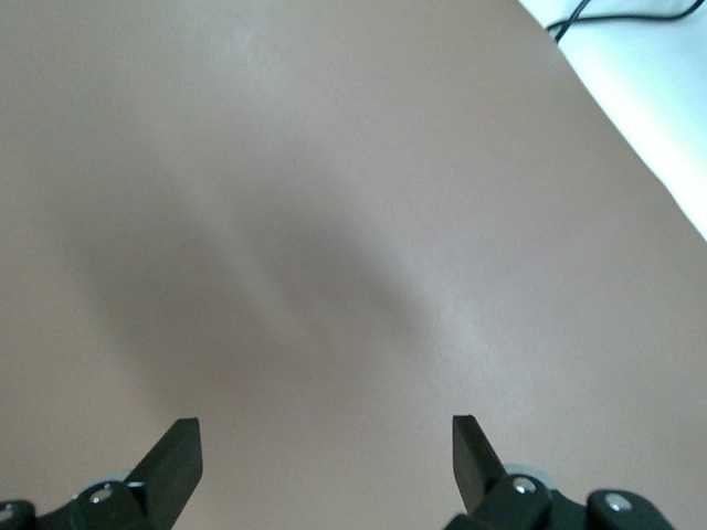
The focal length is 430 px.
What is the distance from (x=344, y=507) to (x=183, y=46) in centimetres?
52.7

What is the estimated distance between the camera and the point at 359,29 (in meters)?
0.459

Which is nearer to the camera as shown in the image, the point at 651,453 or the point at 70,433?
the point at 651,453

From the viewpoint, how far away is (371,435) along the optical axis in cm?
42.8

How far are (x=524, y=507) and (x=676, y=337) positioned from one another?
403mm

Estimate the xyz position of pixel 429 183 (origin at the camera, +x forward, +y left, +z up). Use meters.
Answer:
(0.438, -0.075, 0.085)

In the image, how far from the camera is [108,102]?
486 mm

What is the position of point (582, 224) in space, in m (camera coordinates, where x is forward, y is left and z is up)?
(0.417, -0.222, 0.041)

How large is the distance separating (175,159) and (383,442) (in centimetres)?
37.5

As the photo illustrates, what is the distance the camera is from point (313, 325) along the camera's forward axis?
1.450 feet

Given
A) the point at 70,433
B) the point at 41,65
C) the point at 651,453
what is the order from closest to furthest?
the point at 651,453 < the point at 70,433 < the point at 41,65

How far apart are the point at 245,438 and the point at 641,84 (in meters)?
0.538

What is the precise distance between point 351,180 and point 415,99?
108 mm

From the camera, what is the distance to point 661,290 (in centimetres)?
40.4

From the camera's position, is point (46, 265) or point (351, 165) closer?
point (351, 165)

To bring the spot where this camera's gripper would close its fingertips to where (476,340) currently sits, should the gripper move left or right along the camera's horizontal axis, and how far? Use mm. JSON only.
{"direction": "right", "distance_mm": 130}

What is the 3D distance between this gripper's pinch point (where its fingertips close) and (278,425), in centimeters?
30.2

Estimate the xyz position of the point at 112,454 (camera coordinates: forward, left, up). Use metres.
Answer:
(0.455, 0.262, -0.202)

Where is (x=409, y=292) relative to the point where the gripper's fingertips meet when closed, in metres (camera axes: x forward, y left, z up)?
(0.269, -0.064, 0.034)

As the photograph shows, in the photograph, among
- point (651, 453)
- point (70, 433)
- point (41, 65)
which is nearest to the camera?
point (651, 453)

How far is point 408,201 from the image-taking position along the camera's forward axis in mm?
439

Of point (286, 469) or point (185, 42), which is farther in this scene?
point (185, 42)

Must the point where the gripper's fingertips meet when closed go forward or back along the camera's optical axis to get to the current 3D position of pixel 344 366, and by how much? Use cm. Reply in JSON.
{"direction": "forward", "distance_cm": 27.2}

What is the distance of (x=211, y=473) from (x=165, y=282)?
8.17 inches

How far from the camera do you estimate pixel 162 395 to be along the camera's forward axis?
454 mm

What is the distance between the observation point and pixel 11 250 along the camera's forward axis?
0.485m

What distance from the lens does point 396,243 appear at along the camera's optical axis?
0.438m
